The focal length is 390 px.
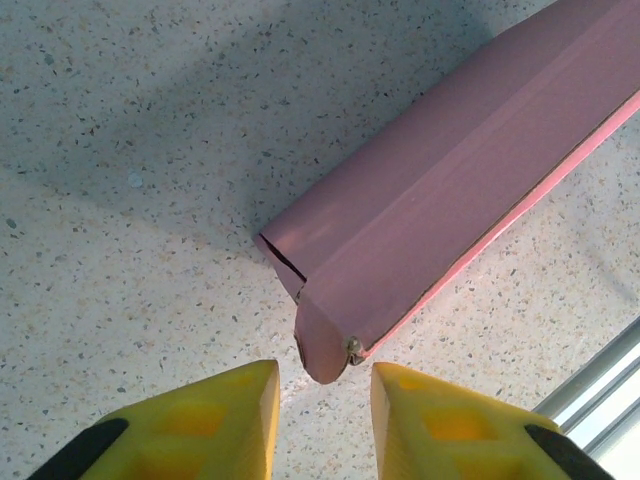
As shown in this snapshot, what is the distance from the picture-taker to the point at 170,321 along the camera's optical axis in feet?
0.72

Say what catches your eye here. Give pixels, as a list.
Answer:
- pink box (450, 180)

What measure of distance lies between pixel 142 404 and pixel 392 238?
2.69 inches

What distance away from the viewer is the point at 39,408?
8.18 inches

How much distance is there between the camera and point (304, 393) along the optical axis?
0.792ft

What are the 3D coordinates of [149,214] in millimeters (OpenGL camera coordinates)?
(-93, 14, -212)

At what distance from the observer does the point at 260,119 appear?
0.727 feet

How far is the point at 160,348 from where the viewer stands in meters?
0.22

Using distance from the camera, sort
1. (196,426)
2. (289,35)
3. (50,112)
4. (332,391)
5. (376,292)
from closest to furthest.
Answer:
(196,426) < (376,292) < (50,112) < (289,35) < (332,391)

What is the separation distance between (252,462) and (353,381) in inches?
7.58

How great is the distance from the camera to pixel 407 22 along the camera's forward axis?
0.24m

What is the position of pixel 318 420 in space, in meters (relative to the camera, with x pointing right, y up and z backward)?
(-0.001, -0.114, -0.245)

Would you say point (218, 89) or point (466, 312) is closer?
point (218, 89)

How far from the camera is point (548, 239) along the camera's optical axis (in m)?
0.27

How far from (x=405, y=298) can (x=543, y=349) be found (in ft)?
0.80

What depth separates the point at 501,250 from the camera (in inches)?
10.43

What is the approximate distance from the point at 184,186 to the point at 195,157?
1.7 centimetres

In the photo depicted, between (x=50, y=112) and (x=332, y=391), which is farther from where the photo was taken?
(x=332, y=391)
